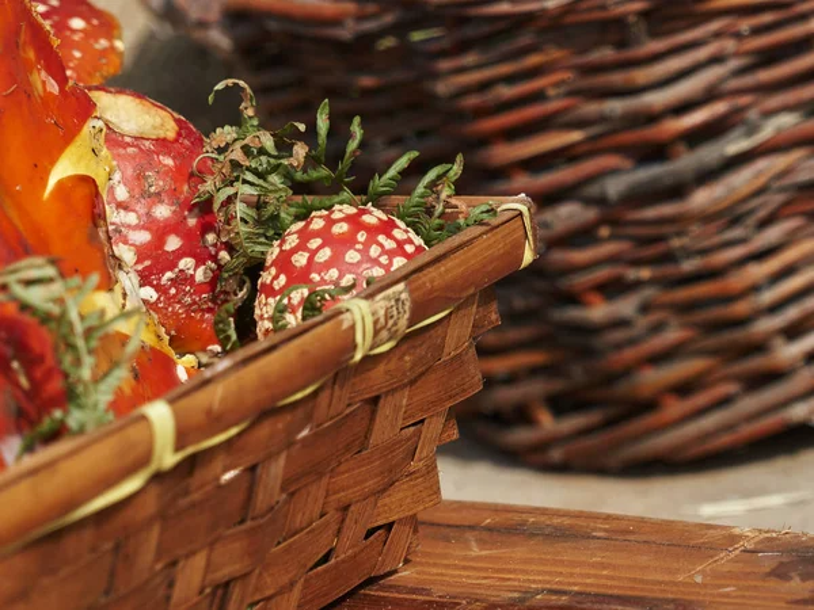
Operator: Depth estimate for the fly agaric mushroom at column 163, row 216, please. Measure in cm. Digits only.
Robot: 56.4
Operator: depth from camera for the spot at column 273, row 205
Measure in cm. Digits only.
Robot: 56.8
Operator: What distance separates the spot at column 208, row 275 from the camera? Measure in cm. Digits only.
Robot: 57.5
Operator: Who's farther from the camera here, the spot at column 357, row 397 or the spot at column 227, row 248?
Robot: spot at column 227, row 248
